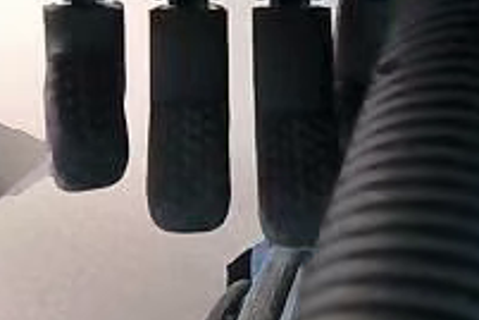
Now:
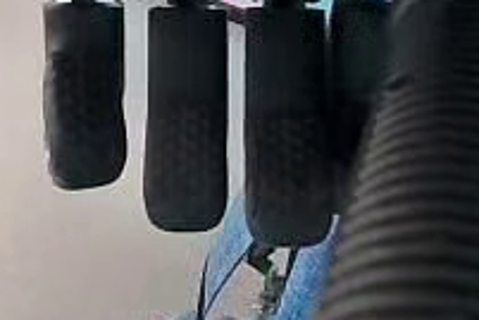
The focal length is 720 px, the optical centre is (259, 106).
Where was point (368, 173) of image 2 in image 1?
on the gripper
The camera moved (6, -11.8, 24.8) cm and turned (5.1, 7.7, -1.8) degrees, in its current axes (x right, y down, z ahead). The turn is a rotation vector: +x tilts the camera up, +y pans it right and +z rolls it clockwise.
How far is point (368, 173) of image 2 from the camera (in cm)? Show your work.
Match in image 1: it moves with the camera, so can't triangulate
Estimated depth: about 6.0 cm
